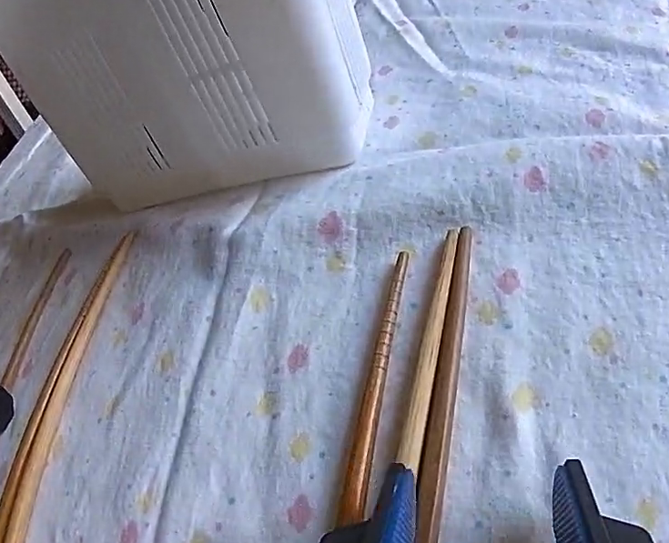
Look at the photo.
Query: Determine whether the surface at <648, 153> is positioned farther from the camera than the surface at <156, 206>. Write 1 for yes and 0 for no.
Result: 0
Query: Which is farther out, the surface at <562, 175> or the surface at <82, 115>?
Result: the surface at <82, 115>
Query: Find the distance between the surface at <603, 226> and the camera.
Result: approximately 17 cm
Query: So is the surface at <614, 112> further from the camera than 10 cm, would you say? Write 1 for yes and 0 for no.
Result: 1
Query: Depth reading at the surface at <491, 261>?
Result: approximately 17 cm
